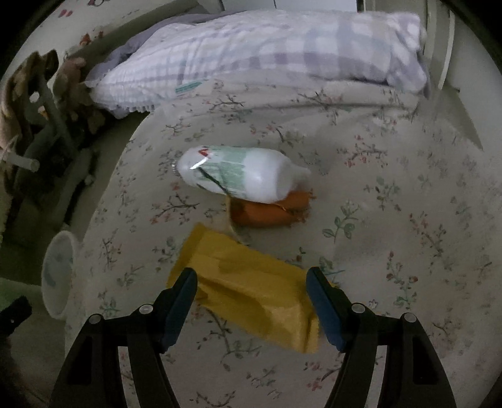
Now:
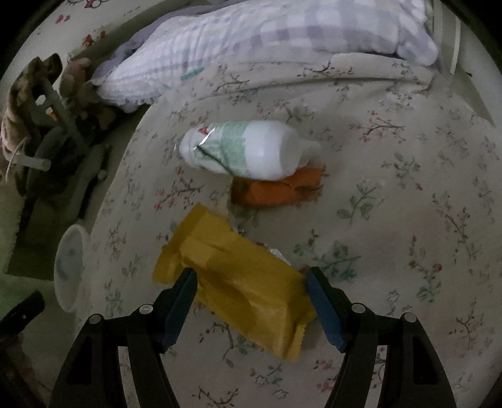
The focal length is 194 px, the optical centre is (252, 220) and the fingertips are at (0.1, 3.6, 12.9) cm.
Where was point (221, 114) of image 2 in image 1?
[216, 133]
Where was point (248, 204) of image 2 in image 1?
[243, 222]
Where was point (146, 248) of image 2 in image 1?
[142, 260]
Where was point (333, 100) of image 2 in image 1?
[323, 125]
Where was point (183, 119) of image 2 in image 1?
[178, 134]
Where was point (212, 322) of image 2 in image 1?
[209, 330]
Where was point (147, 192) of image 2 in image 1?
[143, 205]
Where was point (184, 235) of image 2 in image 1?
[190, 253]
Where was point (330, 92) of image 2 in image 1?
[320, 118]
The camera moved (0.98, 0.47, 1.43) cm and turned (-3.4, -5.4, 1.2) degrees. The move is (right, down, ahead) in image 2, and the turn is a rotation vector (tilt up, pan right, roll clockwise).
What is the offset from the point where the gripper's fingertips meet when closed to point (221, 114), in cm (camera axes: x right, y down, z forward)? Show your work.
Same point in image 1: (216, 133)
Lens distortion: large, but it has little effect on this depth
Without the rotation = (216, 133) rotated by (3.4, 5.4, -1.2) degrees = (232, 121)
Disparity in x = 232 - 221 = 11 px
Pixels from centre = 232 - 252 = -20 px
Depth = (focal length × move right - pixels from centre × move ahead) / disparity = (194 × 0.98 - (-20) × 1.43) / 11 = (190.12 - (-28.6)) / 11 = 218.72 / 11 = 19.9 cm
Right of the camera ≈ -3.5 cm
Down from the camera ≈ -12.3 cm
Offset = (right, down, depth) - fingertips = (-3.5, -12.3, 19.9) - (0.1, 3.6, 12.9) = (-3.6, -15.9, 7.0) cm
Is that point where the fingertips would close? no
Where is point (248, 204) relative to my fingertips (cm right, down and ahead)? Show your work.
Same point in image 1: (243, 222)
Lens distortion: small
Without the rotation = (243, 222) rotated by (3.4, 5.4, -1.2) degrees = (261, 210)
Disparity in x = 261 - 248 = 13 px
Pixels from centre = 261 - 252 = 9 px
Depth = (focal length × move right - pixels from centre × move ahead) / disparity = (194 × 0.98 - 9 × 1.43) / 13 = (190.12 - 12.87) / 13 = 177.25 / 13 = 13.6 cm
Right of the camera = (x - centre x) × depth / focal length = (248 - 252) × 13.6 / 194 = -0.3 cm
Down from the camera = (y - centre y) × depth / focal length = (204 - 220) × 13.6 / 194 = -1.1 cm
Offset = (right, down, depth) - fingertips = (-0.3, -1.1, 13.6) - (0.1, 3.6, 12.9) = (-0.4, -4.7, 0.7) cm
Is that point where the fingertips would close? no
